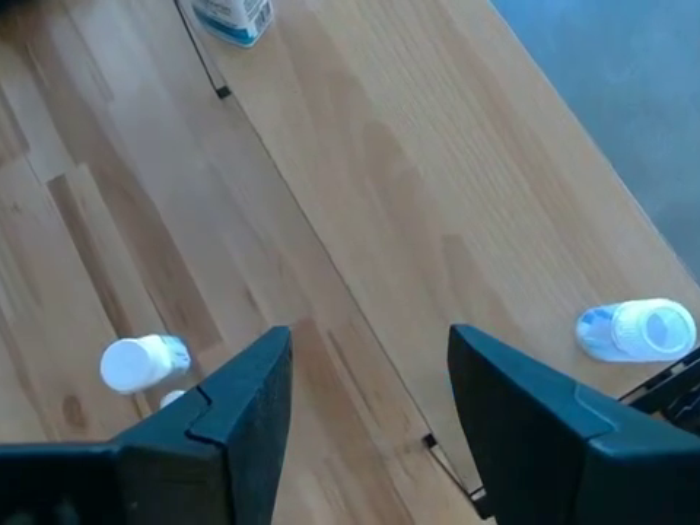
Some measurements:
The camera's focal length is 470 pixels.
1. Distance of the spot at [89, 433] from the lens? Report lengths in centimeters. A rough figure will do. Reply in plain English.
Relative to the camera, the spot at [89, 433] sits at a depth of 42 cm.
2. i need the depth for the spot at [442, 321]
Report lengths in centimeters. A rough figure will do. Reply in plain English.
The z-distance from the camera to the spot at [442, 321] is 30 cm.
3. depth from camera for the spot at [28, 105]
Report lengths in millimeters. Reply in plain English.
The spot at [28, 105] is at a depth of 475 mm.
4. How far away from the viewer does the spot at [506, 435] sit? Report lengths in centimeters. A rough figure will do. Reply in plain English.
The depth of the spot at [506, 435] is 8 cm.
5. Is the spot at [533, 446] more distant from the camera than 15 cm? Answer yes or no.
No
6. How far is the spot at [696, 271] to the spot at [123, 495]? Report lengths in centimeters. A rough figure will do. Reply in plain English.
In the real scene, the spot at [696, 271] and the spot at [123, 495] are separated by 158 cm, point to point.
